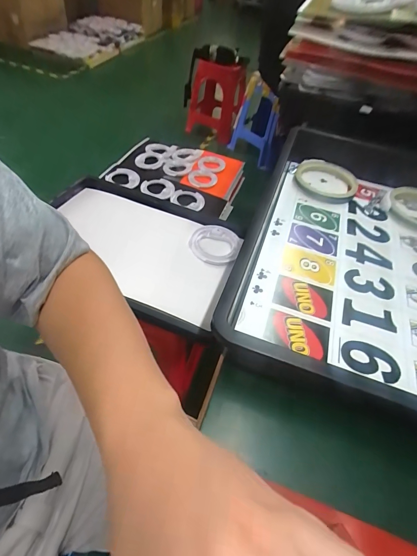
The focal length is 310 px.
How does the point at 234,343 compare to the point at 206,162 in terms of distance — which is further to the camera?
the point at 206,162

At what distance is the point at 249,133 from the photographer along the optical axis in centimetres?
201.8

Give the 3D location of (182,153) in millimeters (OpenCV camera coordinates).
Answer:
(-130, -619, 1559)

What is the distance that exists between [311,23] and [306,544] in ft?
2.887

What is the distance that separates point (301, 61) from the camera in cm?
73.9

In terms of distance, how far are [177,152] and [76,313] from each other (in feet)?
4.743

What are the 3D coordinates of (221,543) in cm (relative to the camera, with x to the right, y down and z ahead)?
(0.6, 11.8, 13.9)

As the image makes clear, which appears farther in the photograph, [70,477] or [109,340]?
[70,477]

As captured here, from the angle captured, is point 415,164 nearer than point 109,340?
No

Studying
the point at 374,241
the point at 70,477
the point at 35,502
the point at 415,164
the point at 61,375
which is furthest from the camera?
the point at 415,164

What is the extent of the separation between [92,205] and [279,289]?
27.42 inches

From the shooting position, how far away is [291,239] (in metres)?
0.520

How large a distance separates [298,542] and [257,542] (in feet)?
0.064

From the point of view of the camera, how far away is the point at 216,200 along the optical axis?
1293 mm

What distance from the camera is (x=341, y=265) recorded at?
0.490 m

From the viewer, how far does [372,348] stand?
0.395 meters

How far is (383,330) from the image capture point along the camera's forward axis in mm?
418

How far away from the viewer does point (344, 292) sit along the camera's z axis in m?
0.455

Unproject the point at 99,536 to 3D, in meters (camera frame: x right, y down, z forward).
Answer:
(-0.139, 0.329, 0.399)

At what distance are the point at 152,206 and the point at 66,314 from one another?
66.6cm

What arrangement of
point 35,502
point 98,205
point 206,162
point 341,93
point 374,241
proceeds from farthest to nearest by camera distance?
1. point 206,162
2. point 98,205
3. point 341,93
4. point 374,241
5. point 35,502

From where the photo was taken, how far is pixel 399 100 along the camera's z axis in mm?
765

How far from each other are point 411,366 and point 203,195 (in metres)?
1.054
